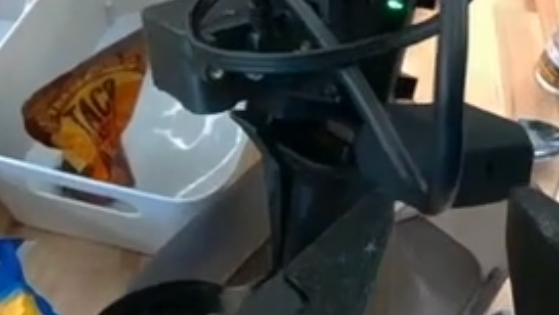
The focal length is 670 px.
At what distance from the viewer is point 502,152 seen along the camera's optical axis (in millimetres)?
229

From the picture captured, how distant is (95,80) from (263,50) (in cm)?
13.6

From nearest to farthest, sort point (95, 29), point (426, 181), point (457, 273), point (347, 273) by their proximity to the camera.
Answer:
point (347, 273) < point (426, 181) < point (457, 273) < point (95, 29)

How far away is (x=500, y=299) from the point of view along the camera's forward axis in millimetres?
398

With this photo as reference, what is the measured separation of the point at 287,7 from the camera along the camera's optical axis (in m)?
0.236

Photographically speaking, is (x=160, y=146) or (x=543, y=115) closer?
(x=160, y=146)

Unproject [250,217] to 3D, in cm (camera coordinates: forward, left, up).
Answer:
(36.2, 1.3, -3.1)

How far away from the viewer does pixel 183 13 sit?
25.2 centimetres

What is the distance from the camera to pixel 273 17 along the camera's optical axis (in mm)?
237

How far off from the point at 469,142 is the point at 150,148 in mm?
262

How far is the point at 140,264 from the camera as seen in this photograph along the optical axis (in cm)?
39.5

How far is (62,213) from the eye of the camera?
0.367 metres

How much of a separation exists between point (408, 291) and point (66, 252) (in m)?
0.195

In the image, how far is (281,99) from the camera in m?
0.261

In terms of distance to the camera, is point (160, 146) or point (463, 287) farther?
point (160, 146)

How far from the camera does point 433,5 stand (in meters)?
0.282

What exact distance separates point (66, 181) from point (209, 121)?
0.142 metres

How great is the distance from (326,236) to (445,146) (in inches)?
5.04

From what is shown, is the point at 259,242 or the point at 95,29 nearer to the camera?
the point at 259,242

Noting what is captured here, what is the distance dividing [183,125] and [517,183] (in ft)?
0.857

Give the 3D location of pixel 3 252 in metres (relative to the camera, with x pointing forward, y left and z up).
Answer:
(0.337, 0.125, -0.043)

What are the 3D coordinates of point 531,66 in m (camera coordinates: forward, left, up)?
(0.516, -0.206, 0.074)

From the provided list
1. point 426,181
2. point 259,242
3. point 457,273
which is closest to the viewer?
point 426,181
